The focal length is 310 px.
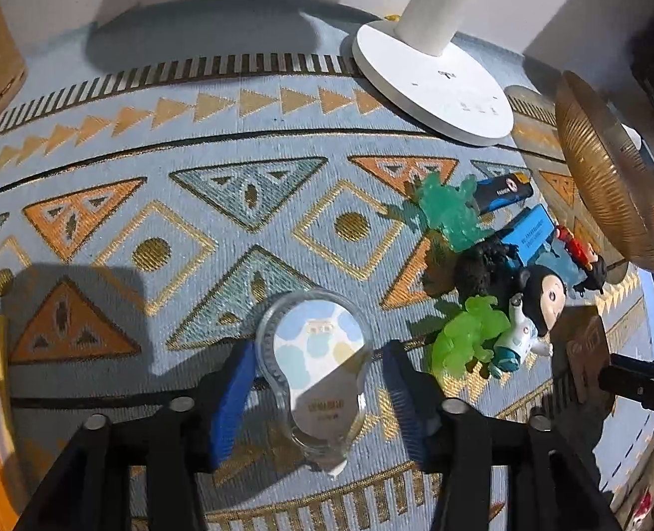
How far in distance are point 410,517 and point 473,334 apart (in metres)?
0.103

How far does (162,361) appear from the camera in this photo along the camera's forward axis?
11.4 cm

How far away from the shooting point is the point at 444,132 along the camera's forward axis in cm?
19.5

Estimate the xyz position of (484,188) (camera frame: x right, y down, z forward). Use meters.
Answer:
(0.105, -0.051, 0.181)

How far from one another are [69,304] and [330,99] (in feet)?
0.648

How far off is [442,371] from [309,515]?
9.7cm

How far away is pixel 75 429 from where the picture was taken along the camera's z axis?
0.090 m

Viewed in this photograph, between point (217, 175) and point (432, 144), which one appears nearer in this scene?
point (217, 175)

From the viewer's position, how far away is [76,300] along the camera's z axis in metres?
0.109

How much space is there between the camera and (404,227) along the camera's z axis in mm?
167

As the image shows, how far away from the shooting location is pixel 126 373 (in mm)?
108

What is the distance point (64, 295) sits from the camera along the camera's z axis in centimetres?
10.8

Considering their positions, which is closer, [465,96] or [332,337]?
[332,337]

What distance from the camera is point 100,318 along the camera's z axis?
0.364ft

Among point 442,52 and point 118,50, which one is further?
point 442,52

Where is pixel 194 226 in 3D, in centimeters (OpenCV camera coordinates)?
(-6.3, -1.9, 13.7)

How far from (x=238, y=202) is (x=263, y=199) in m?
0.013

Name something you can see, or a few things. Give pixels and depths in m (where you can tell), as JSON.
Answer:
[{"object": "carton", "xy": [585, 349]}, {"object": "black-haired doll", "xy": [538, 303], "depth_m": 0.138}, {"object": "USB stick", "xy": [501, 191], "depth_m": 0.186}, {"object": "patterned cloth", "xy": [219, 214], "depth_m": 0.142}, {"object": "clear bulb-shaped case", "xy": [314, 363]}, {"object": "blue box", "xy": [532, 231], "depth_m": 0.182}]
